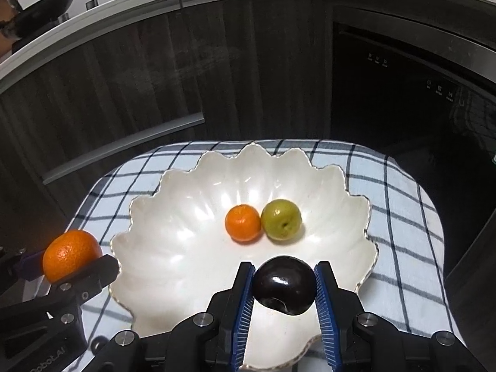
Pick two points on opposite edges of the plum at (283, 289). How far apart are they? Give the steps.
True size: about 2.5 cm
Endpoints: (276, 310), (295, 257)
Size in the image = sqrt((295 - 276)^2 + (310 - 257)^2) = 56 px
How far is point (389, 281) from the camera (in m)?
0.27
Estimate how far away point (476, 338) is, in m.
0.44
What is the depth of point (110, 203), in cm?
38.6
